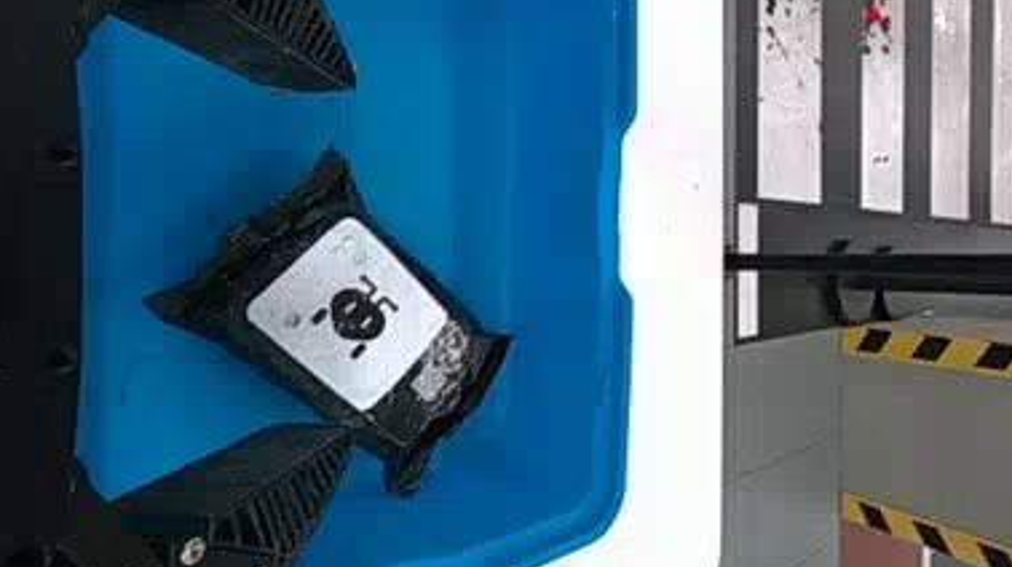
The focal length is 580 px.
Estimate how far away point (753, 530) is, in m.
1.807
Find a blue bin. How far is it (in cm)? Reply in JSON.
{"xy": [477, 127], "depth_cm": 31.1}
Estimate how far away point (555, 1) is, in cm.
30.0
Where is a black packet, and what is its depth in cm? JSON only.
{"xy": [311, 298], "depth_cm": 22.5}
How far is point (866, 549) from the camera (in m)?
2.257
